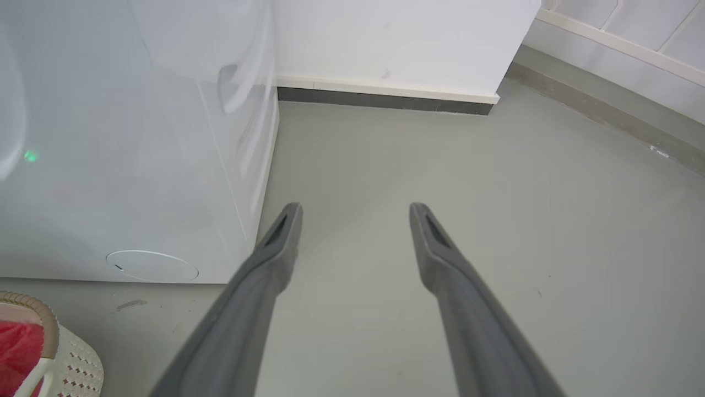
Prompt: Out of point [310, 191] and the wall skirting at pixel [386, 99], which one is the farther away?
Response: the wall skirting at pixel [386, 99]

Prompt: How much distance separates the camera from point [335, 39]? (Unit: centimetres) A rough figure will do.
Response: around 74 cm

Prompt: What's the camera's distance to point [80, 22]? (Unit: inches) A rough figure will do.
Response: around 6 in

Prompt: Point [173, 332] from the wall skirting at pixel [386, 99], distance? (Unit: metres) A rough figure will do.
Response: around 0.79 m

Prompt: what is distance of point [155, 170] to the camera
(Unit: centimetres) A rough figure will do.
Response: around 24 cm

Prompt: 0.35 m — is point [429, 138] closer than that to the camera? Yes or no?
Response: no

